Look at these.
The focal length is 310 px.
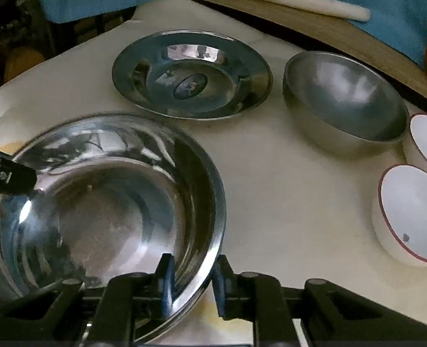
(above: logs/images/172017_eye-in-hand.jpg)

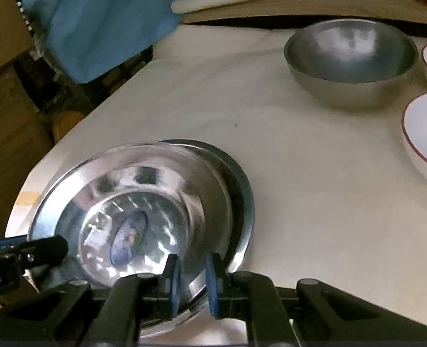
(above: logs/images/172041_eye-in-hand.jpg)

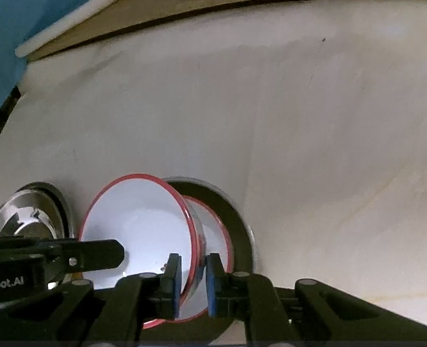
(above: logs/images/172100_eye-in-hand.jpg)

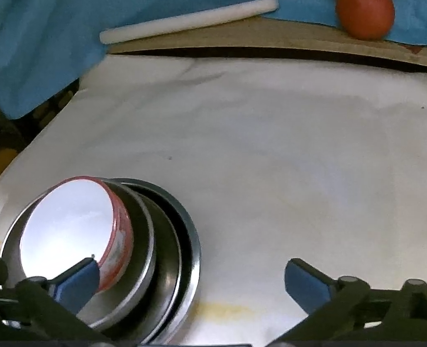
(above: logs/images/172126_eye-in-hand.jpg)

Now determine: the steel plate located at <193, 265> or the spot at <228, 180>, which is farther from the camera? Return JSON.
{"value": "spot at <228, 180>"}

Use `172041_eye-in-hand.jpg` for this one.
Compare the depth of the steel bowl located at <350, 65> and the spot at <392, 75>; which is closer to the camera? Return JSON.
{"value": "spot at <392, 75>"}

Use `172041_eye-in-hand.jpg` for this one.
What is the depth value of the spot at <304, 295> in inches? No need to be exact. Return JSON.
{"value_in": 3}

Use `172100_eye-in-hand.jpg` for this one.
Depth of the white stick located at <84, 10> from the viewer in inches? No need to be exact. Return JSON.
{"value_in": 13}

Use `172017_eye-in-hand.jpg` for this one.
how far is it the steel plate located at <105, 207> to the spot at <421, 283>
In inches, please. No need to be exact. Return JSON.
{"value_in": 10}

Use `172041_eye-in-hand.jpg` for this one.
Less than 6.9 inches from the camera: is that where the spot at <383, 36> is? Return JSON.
{"value": false}

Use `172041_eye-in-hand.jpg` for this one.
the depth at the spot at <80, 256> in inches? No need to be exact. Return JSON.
{"value_in": 7}

